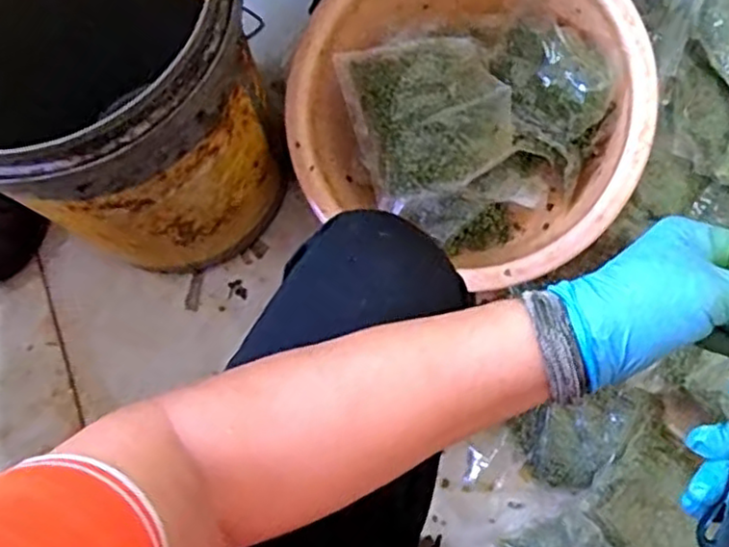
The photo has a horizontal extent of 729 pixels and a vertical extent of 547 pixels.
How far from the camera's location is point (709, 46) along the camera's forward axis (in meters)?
0.726

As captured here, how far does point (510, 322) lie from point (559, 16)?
0.562m

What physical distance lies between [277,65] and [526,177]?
0.386 meters

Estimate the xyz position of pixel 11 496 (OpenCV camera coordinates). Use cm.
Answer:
(-12.3, 8.1, 26.5)

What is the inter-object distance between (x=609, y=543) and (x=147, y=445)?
55.4 centimetres

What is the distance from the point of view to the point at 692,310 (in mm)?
294

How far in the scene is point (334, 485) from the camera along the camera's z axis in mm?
326

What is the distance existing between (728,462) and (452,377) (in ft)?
0.483

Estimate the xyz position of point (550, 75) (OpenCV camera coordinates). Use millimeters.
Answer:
(203, -209, 710)

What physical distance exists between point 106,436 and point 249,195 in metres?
0.505

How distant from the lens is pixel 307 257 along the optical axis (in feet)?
1.338

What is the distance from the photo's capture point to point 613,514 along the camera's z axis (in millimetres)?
691

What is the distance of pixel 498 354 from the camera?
0.316m

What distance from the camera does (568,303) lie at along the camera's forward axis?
314 millimetres

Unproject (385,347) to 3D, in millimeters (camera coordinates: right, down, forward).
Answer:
(13, 36, 329)

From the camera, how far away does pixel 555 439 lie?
76.3 cm

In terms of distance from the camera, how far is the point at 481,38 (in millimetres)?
783
